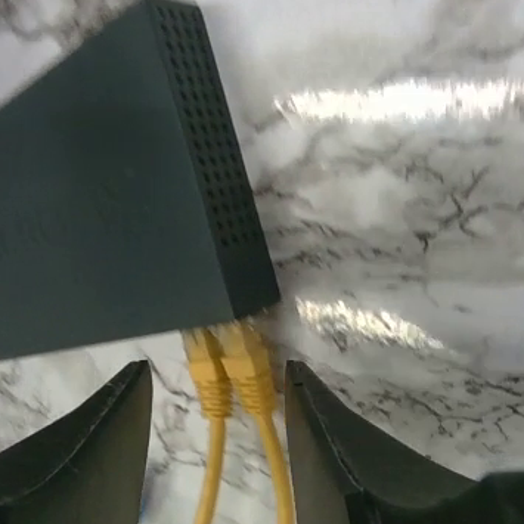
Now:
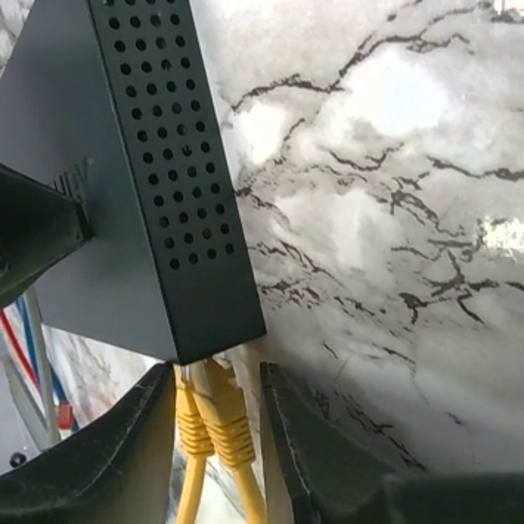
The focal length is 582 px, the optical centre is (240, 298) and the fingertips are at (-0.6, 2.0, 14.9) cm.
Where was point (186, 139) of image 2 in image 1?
[222, 151]
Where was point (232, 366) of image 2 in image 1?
[254, 330]
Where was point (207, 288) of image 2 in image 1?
[244, 262]
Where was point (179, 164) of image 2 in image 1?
[220, 168]
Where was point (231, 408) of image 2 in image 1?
[260, 362]
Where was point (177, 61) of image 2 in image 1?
[212, 95]
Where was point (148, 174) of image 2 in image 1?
[203, 173]
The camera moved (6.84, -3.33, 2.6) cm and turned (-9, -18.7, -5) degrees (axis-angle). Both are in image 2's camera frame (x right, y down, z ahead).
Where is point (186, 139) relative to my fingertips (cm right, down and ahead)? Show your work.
Same point in image 1: (222, 151)
Lens distortion: small
With the camera's turn undone = (222, 151) rotated by (9, 18.7, 5) degrees = (441, 46)
Disparity in x = 441 - 186 = 255 px
Pixels from centre = 441 - 240 = 201 px
Depth = (focal length * move right - pixels from centre * move ahead) / disparity = (582 * 6.84 - 201 * 2.6) / 255 = (3980.88 - 522.6) / 255 = 3458.28 / 255 = 13.6 cm
Right of the camera = (x - centre x) * depth / focal length = (186 - 240) * 13.6 / 582 = -1.3 cm
Down from the camera = (y - centre y) * depth / focal length = (139 - 298) * 13.6 / 582 = -3.7 cm
From the fingertips = (right, down, depth) - fingertips = (-1.3, -3.7, 13.6) - (-0.6, 2.0, 14.9) = (-0.7, -5.7, -1.3) cm
Between the fingers? no
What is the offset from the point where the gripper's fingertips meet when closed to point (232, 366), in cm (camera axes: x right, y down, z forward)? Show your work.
Same point in image 1: (254, 330)
Lens distortion: small
With the camera's turn undone = (254, 330) rotated by (9, 18.7, 5) degrees = (454, 247)
Disparity in x = 454 - 232 = 222 px
Pixels from centre = 454 - 240 = 214 px
Depth = (focal length * move right - pixels from centre * move ahead) / disparity = (582 * 6.84 - 214 * 2.6) / 222 = (3980.88 - 556.4) / 222 = 3424.48 / 222 = 15.4 cm
Right of the camera = (x - centre x) * depth / focal length = (232 - 240) * 15.4 / 582 = -0.2 cm
Down from the camera = (y - centre y) * depth / focal length = (366 - 298) * 15.4 / 582 = 1.8 cm
From the fingertips = (right, down, depth) - fingertips = (-0.2, 1.8, 15.4) - (-0.6, 2.0, 14.9) = (0.4, -0.2, 0.5) cm
Between the fingers? yes
